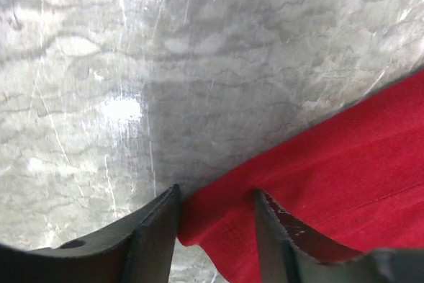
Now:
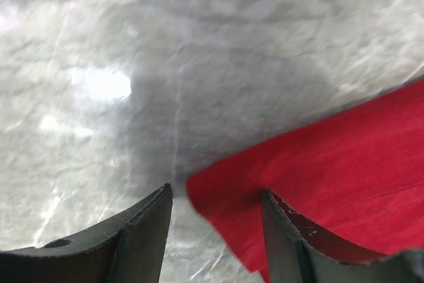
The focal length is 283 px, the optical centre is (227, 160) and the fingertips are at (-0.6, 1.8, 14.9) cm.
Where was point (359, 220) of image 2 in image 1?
[347, 231]
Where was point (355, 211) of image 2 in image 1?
[341, 223]
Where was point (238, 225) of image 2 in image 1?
[226, 246]
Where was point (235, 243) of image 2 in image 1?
[225, 267]
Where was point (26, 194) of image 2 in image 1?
[23, 230]
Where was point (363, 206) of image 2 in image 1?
[348, 217]
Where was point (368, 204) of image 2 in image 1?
[353, 215]
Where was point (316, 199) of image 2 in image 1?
[299, 214]
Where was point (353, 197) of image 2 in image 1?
[335, 210]
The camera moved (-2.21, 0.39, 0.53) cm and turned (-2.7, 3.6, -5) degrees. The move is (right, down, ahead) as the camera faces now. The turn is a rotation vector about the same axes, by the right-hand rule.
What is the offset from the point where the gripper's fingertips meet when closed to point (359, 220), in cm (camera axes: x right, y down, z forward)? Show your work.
Same point in image 1: (347, 231)
Lens distortion: small
Without the rotation = (347, 231) rotated by (2.7, -3.6, 5) degrees = (320, 225)
Disparity in x = 320 - 359 = -39 px
Pixels from centre = 320 - 227 = 93 px
Depth = (focal length * move right - pixels from centre * move ahead) / disparity = (283 * (-2.21) - 93 * 0.53) / (-39) = (-625.43 - 49.29) / (-39) = -674.72 / (-39) = 17.3 cm
Right of the camera = (x - centre x) * depth / focal length = (359 - 227) * 17.3 / 283 = 8.1 cm
Down from the camera = (y - centre y) * depth / focal length = (220 - 160) * 17.3 / 283 = 3.7 cm
From the fingertips = (right, down, depth) - fingertips = (8.1, 3.7, 17.3) - (-0.6, 1.8, 14.9) = (8.7, 1.9, 2.4) cm
Between the fingers? no
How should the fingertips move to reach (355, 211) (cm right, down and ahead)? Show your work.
Same point in image 1: (341, 223)
Lens distortion: small
Without the rotation = (341, 223) rotated by (2.7, -3.6, 5) degrees = (315, 217)
Disparity in x = 315 - 355 = -40 px
Pixels from centre = 315 - 227 = 88 px
Depth = (focal length * move right - pixels from centre * move ahead) / disparity = (283 * (-2.21) - 88 * 0.53) / (-40) = (-625.43 - 46.64) / (-40) = -672.07 / (-40) = 16.8 cm
Right of the camera = (x - centre x) * depth / focal length = (355 - 227) * 16.8 / 283 = 7.6 cm
Down from the camera = (y - centre y) * depth / focal length = (211 - 160) * 16.8 / 283 = 3.0 cm
From the fingertips = (right, down, depth) - fingertips = (7.6, 3.0, 16.8) - (-0.6, 1.8, 14.9) = (8.2, 1.2, 1.9) cm
Between the fingers? no
